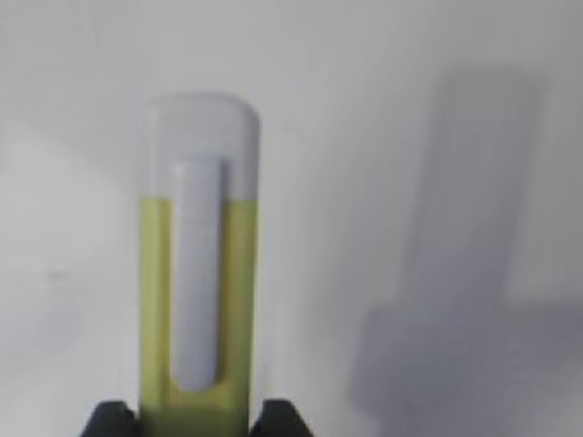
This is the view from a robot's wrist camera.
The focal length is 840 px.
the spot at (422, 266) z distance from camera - 159 millimeters
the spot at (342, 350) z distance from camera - 162 millimeters
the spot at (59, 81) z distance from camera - 159 millimeters
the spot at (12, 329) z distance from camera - 166 millimeters
